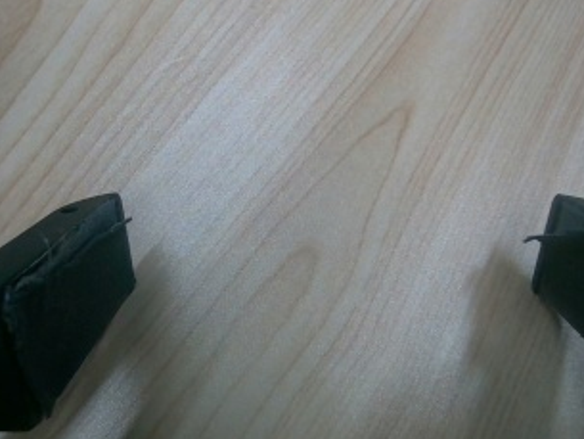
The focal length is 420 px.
The surface at (73, 112) sits 11.6cm from the camera.
Straight-line distance, the surface at (73, 112) to the surface at (33, 129): 1.1cm.
The real-world distance between the surface at (479, 273) and the surface at (67, 365) is approximately 8.7cm.
Checking the surface at (67, 365) against the surface at (33, 129), the one with less depth is the surface at (67, 365).
